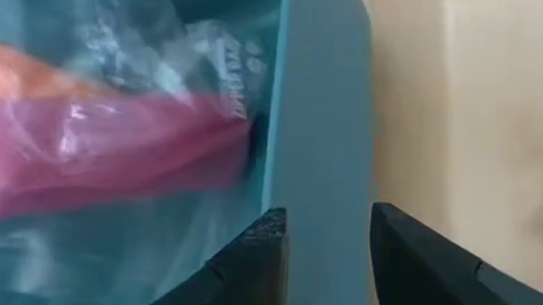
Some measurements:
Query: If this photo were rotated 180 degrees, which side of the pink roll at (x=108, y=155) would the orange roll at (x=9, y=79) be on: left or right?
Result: Right
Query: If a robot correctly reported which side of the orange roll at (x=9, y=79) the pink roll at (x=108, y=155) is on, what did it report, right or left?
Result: Right
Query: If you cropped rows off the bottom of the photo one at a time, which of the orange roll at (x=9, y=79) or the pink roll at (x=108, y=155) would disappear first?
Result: The pink roll
